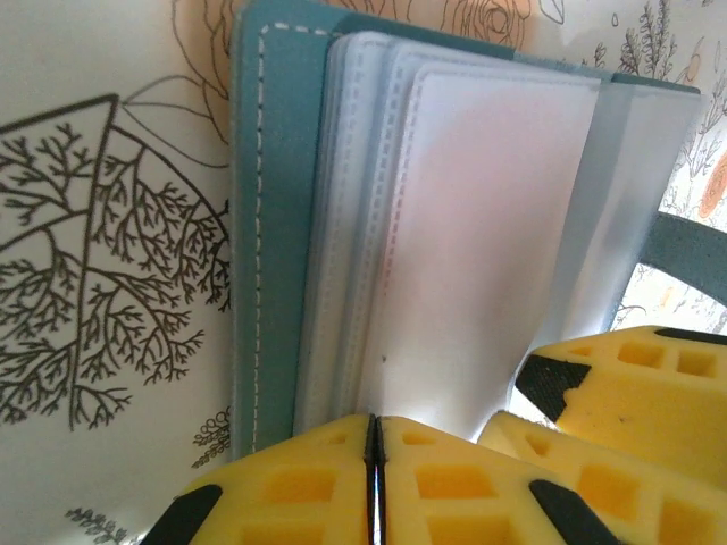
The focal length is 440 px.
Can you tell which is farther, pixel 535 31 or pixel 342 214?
pixel 535 31

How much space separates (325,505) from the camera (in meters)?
0.058

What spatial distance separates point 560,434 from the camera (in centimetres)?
9.4

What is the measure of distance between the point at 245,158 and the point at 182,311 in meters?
0.027

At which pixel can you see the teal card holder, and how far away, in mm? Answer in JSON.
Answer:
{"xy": [267, 170], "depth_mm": 63}

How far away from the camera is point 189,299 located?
6.9 centimetres

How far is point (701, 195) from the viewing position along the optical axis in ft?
0.735

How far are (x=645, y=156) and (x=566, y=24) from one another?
64mm

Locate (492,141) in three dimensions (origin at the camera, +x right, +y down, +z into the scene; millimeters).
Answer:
(23, -24, 81)

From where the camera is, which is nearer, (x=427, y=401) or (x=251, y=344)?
(x=251, y=344)

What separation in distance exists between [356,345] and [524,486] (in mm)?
35

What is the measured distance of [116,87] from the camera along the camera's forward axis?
0.053m

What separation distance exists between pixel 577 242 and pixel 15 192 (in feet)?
0.432

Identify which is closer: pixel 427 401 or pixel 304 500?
pixel 304 500

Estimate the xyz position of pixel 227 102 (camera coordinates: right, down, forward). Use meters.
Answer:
(-0.020, -0.024, 0.062)

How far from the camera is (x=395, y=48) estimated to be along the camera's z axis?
0.201ft

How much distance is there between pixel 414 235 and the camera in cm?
7.7

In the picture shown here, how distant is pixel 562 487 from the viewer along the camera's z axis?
6.1cm
